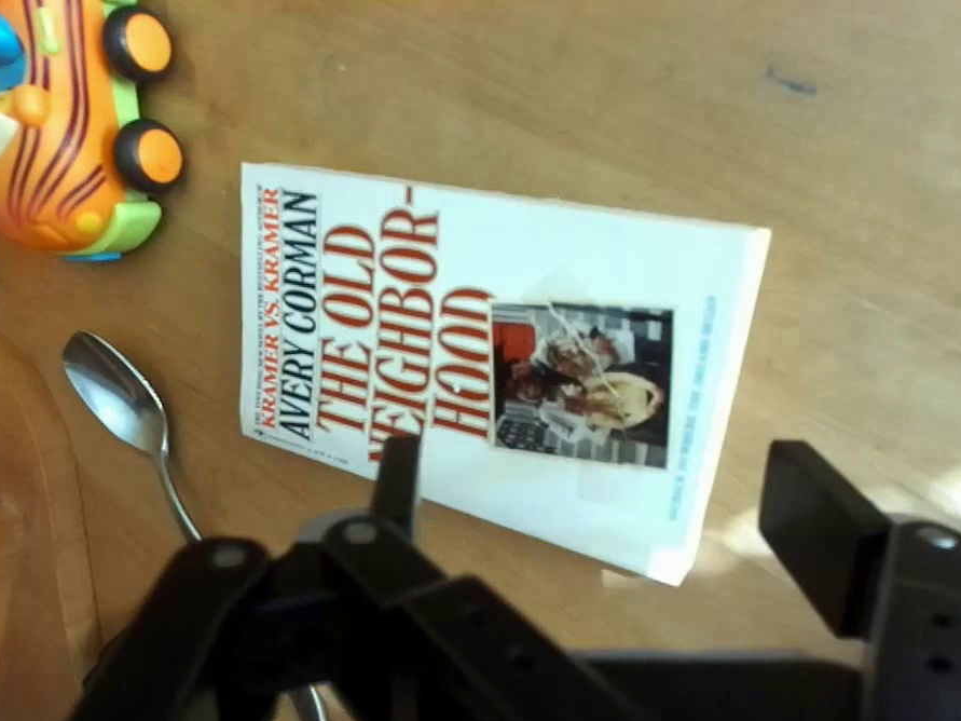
Ignore everything else; how wide is the book?
roughly 10.6 centimetres
Straight-line distance, the book at (566, 260) to the spoon at (118, 394)?
roughly 22.6 centimetres
Between the spoon and the orange toy car, which is further from where the shot was taken?
the spoon
